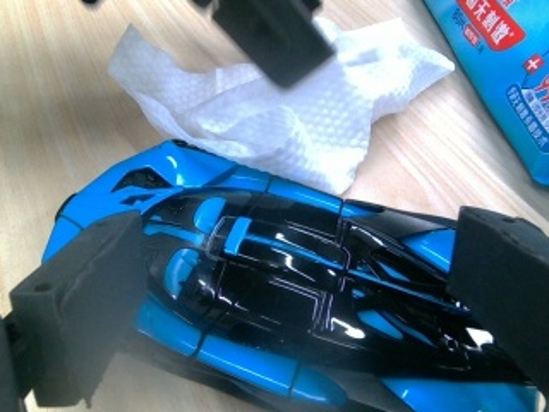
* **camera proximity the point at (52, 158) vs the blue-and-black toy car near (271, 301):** The blue-and-black toy car near (271, 301)
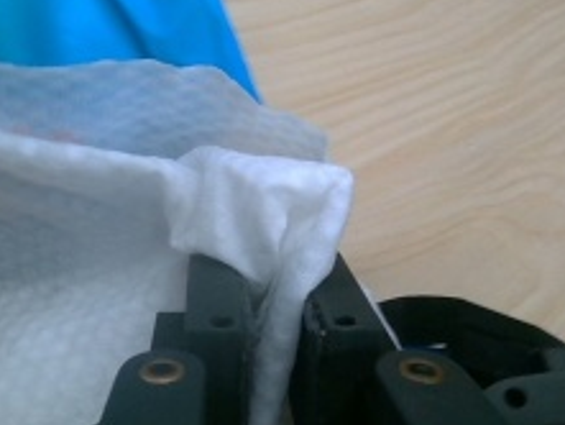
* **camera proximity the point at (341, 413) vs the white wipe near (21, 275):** The point at (341, 413)
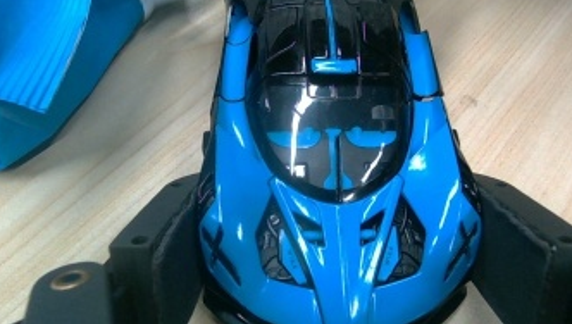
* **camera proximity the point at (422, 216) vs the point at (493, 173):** The point at (422, 216)
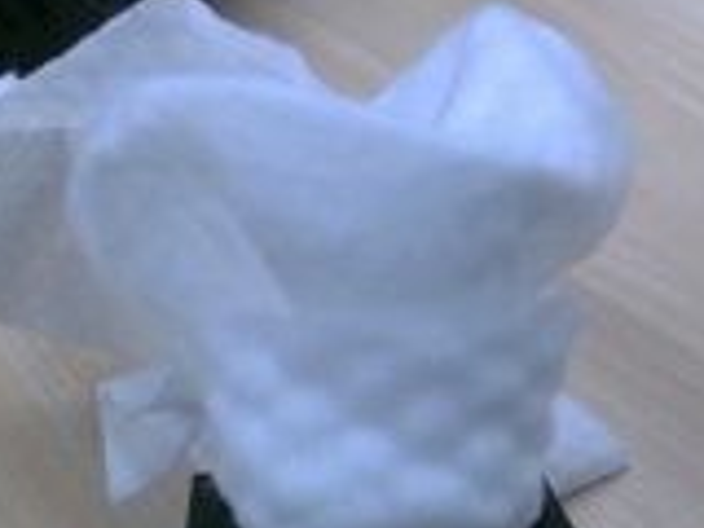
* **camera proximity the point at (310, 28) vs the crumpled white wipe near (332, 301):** The crumpled white wipe near (332, 301)
